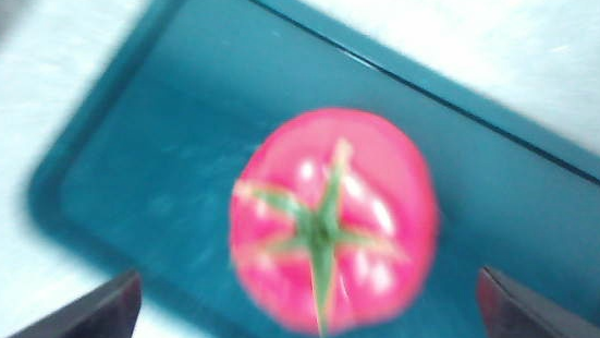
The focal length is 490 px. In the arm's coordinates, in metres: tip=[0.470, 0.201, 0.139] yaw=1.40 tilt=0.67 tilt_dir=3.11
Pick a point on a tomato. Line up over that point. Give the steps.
Tomato: pixel (330, 220)
Spot straight below the gripper: (321, 290)
Error right in the picture ≈ 0.003 m
Error up in the picture ≈ 0.021 m
Picture right, in the arm's axes = (cos(yaw), sin(yaw)) = (cos(1.40), sin(1.40)) = (0.170, 0.985)
Picture up, in the arm's axes = (-sin(yaw), cos(yaw)) = (-0.985, 0.170)
Move = error right × picture right + error up × picture up = 0.003 × (0.170, 0.985) + 0.021 × (-0.985, 0.170) = (-0.020, 0.007) m
Goal = tip + move = (0.470, 0.201) + (-0.020, 0.007) = (0.450, 0.208) m
Length of the move = √((-0.020)² + 0.007²) = 0.021 m
Lined up already (within 0.02 m)? 0.021 ≥ 0.02, so no
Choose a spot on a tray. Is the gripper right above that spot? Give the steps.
Tray: pixel (148, 123)
Spot straight below the gripper: (321, 290)
Error right in the picture ≈ -0.087 m
Error up in the picture ≈ 0.079 m
Picture right, in the arm's axes = (cos(yaw), sin(yaw)) = (cos(1.40), sin(1.40)) = (0.170, 0.985)
Picture up, in the arm's axes = (-sin(yaw), cos(yaw)) = (-0.985, 0.170)
Move = error right × picture right + error up × picture up = -0.087 × (0.170, 0.985) + 0.079 × (-0.985, 0.170) = (-0.093, -0.072) m
Goal = tip + move = (0.470, 0.201) + (-0.093, -0.072) = (0.377, 0.129) m
Length of the move = √((-0.093)² + (-0.072)²) = 0.118 m
Lined up (within 0.02 m)? 0.118 ≥ 0.02, so no
